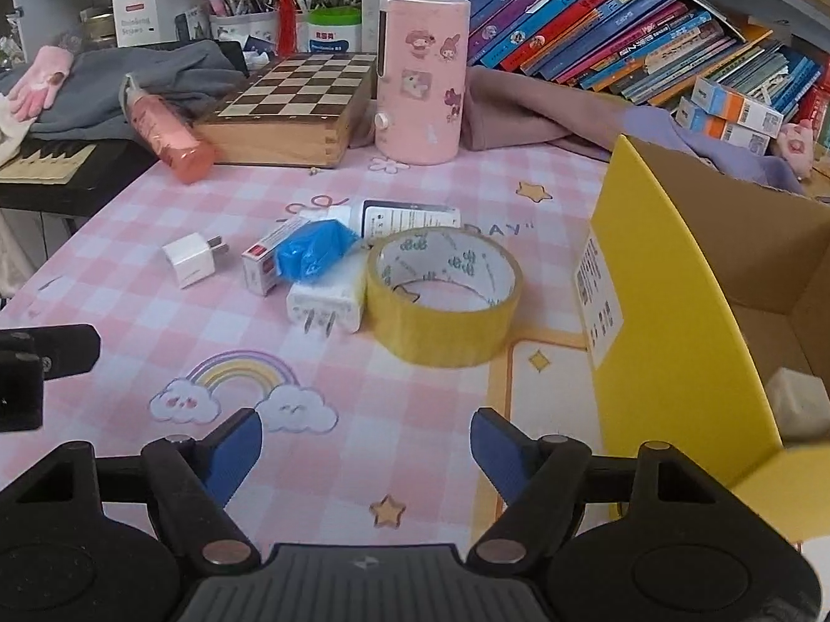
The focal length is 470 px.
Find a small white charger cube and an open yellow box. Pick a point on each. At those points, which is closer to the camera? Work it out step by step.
Small white charger cube: pixel (189, 260), depth ≈ 29.8 cm
Open yellow box: pixel (667, 327), depth ≈ 17.3 cm
Compare the depths: 17.3 < 29.8
Closer: open yellow box
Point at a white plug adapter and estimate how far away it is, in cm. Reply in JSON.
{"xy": [327, 306], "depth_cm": 27.1}
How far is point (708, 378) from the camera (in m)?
0.14
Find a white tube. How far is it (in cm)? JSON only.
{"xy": [401, 216], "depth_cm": 31.8}
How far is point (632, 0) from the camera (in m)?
0.44
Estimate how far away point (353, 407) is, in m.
0.24
